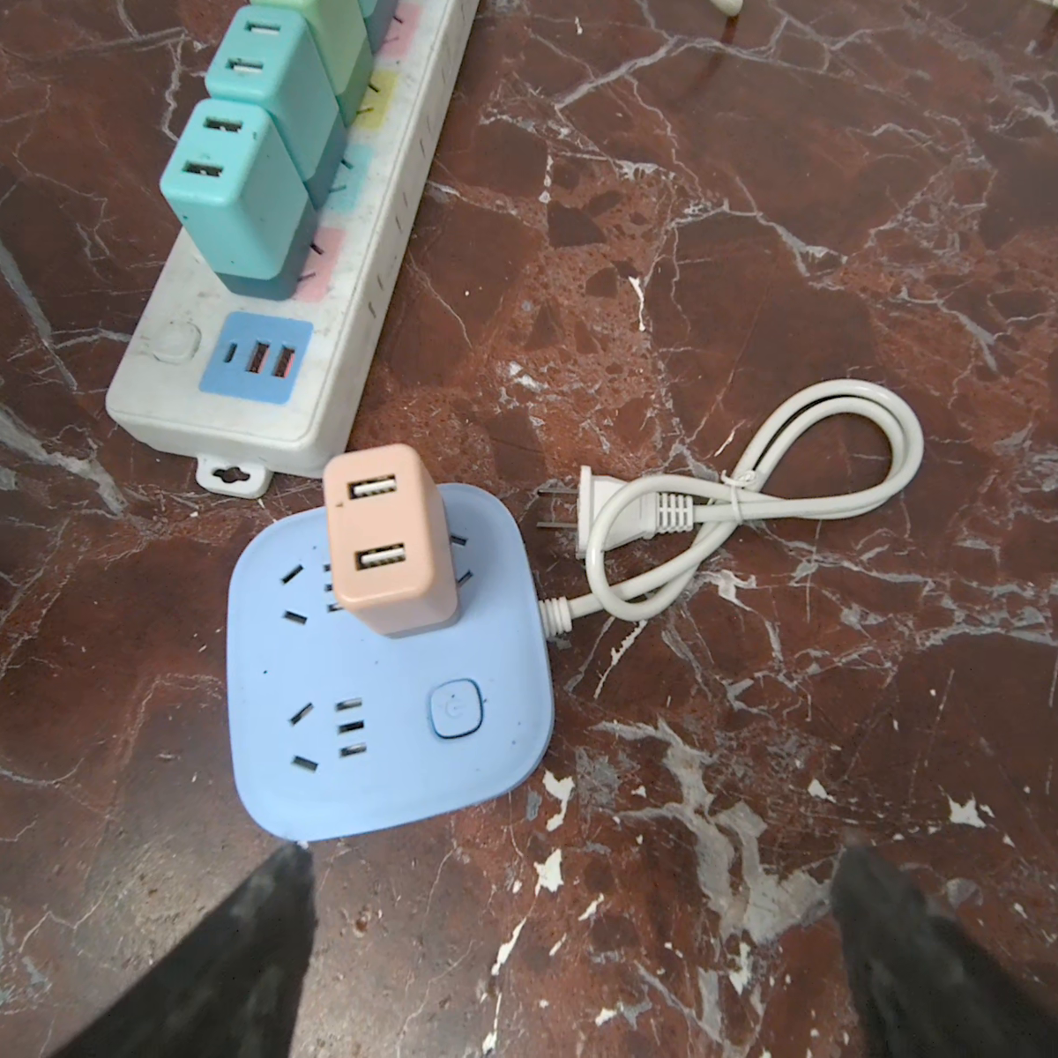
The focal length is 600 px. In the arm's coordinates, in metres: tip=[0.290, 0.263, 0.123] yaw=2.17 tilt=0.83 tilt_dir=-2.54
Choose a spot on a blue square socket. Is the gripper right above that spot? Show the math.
Blue square socket: at (233, 189)
Where the gripper would land: (563, 821)
Gap right in the image ≈ -0.101 m
Gap up in the image ≈ 0.176 m
Image right, in the arm's axes = (cos(yaw), sin(yaw)) = (cos(2.17), sin(2.17)) = (-0.564, 0.826)
Image up, in the arm's axes = (-sin(yaw), cos(yaw)) = (-0.826, -0.564)
Move = gap right × image right + gap up × image up = -0.101 × (-0.564, 0.826) + 0.176 × (-0.826, -0.564) = (-0.088, -0.183) m
New position = tip + move = (0.290, 0.263) + (-0.088, -0.183) = (0.202, 0.080) m
Distance to move = √((-0.088)² + (-0.183)²) = 0.203 m
Lined up (within 0.02 m)? 0.203 ≥ 0.02, so no
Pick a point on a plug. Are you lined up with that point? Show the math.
Plug: at (391, 560)
Where the gripper would land: (563, 821)
Gap right in the image ≈ -0.043 m
Gap up in the image ≈ 0.062 m
Image right, in the arm's axes = (cos(yaw), sin(yaw)) = (cos(2.17), sin(2.17)) = (-0.564, 0.826)
Image up, in the arm's axes = (-sin(yaw), cos(yaw)) = (-0.826, -0.564)
Move = gap right × image right + gap up × image up = -0.043 × (-0.564, 0.826) + 0.062 × (-0.826, -0.564) = (-0.027, -0.070) m
New position = tip + move = (0.290, 0.263) + (-0.027, -0.070) = (0.263, 0.193) m
Distance to move = √((-0.027)² + (-0.070)²) = 0.075 m
Lined up (within 0.02 m)? 0.075 ≥ 0.02, so no
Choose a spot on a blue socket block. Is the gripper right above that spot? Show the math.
Blue socket block: at (263, 343)
Where the gripper would land: (563, 821)
Gap right in the image ≈ -0.111 m
Gap up in the image ≈ 0.155 m
Image right, in the arm's axes = (cos(yaw), sin(yaw)) = (cos(2.17), sin(2.17)) = (-0.564, 0.826)
Image up, in the arm's axes = (-sin(yaw), cos(yaw)) = (-0.826, -0.564)
Move = gap right × image right + gap up × image up = -0.111 × (-0.564, 0.826) + 0.155 × (-0.826, -0.564) = (-0.065, -0.179) m
New position = tip + move = (0.290, 0.263) + (-0.065, -0.179) = (0.225, 0.084) m
Distance to move = √((-0.065)² + (-0.179)²) = 0.190 m
Lined up (within 0.02 m)? 0.190 ≥ 0.02, so no
